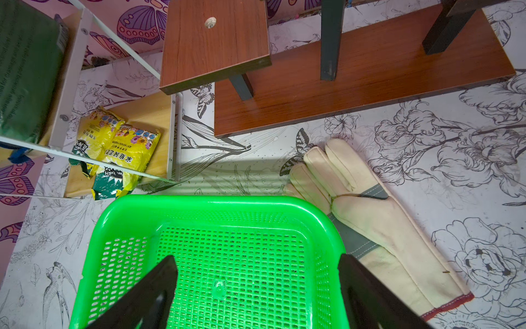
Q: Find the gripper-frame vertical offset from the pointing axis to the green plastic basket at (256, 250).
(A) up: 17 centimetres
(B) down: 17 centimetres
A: (B) down: 17 centimetres
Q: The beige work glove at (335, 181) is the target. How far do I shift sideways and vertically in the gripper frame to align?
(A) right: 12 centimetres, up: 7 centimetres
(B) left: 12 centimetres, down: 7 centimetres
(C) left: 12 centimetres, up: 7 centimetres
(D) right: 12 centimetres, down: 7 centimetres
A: (D) right: 12 centimetres, down: 7 centimetres
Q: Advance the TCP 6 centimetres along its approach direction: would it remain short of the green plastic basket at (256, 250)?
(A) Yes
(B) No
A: (A) Yes
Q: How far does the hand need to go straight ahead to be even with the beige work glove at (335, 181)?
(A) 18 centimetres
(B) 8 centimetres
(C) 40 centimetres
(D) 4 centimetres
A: (A) 18 centimetres
